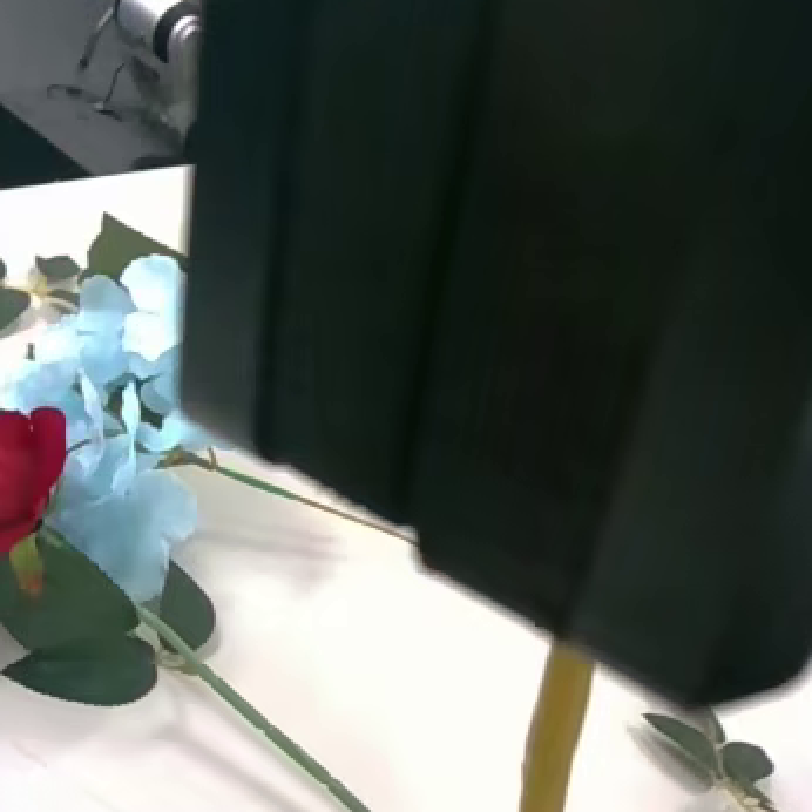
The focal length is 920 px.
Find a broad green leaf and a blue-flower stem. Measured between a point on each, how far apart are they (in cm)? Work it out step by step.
Broad green leaf: pixel (92, 672), depth: about 36.7 cm
Blue-flower stem: pixel (163, 630), depth: about 37.5 cm
Offset across the image: about 3.0 cm
Depth offset = 37.5 - 36.7 = 0.8 cm
Straight-line distance = sqrt(offset across the image^2 + depth offset^2) = sqrt(3.0^2 + 0.8^2) = 3.1 cm
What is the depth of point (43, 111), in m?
2.238
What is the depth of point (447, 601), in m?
0.545
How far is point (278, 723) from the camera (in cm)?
40.5
